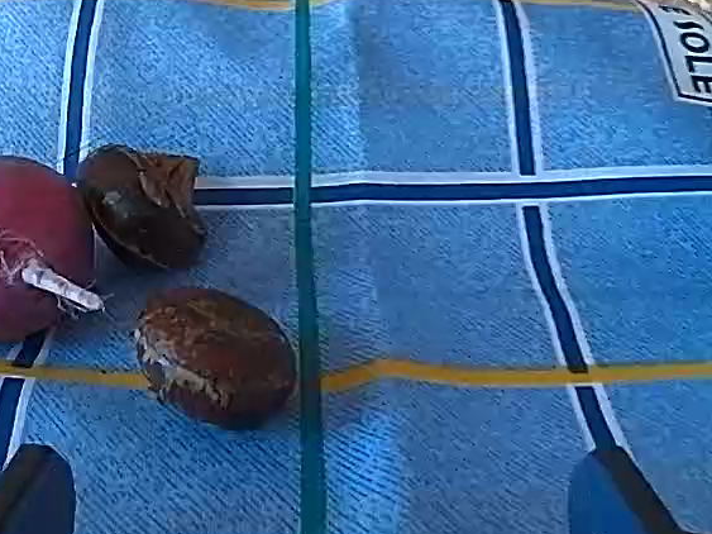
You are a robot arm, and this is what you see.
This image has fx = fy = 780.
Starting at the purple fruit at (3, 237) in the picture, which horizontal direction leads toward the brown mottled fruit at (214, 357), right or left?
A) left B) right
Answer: B) right
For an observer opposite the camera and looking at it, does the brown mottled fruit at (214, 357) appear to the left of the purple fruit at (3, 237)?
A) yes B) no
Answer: A) yes
